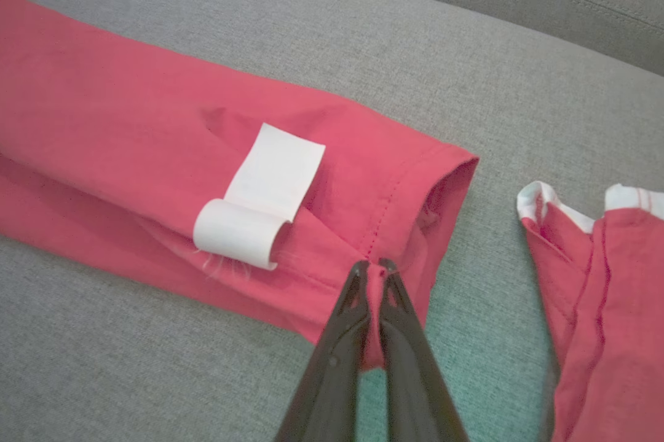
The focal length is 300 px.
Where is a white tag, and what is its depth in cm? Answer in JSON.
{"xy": [239, 223], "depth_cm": 10.0}
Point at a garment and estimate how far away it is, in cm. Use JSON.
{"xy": [119, 121], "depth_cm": 12.5}
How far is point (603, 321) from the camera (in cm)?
11.3
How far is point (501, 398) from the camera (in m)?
0.125
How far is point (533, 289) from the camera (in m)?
0.139
